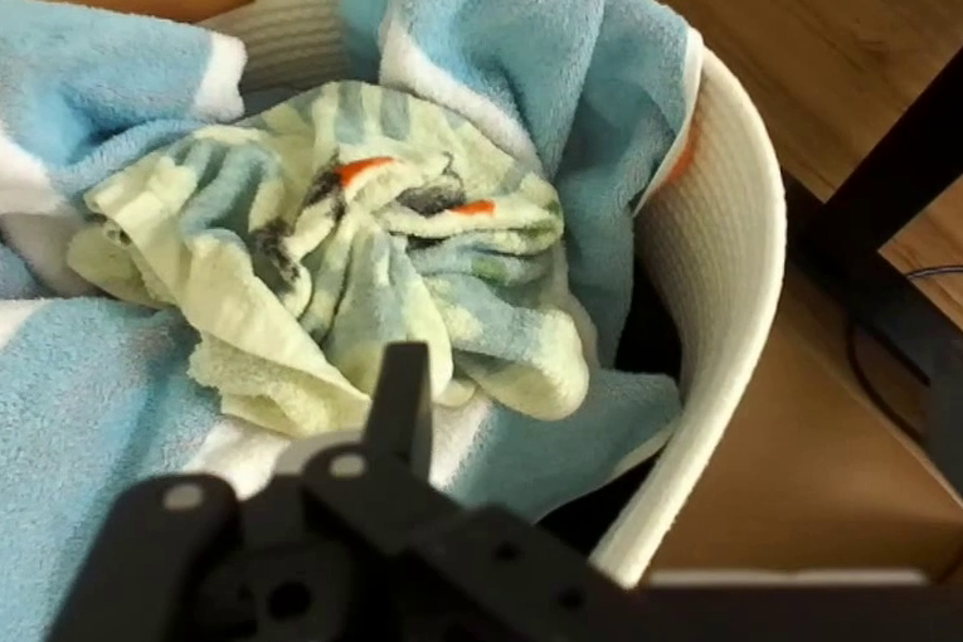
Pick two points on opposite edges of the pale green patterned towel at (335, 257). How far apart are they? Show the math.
Physical size ≈ 20.9 cm
Endpoints: (83, 275), (559, 242)
Size in pixels = √((559 - 83)² + (275 - 242)²) = 477 px
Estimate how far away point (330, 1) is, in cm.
45.7
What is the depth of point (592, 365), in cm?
44.1
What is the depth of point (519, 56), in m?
0.439
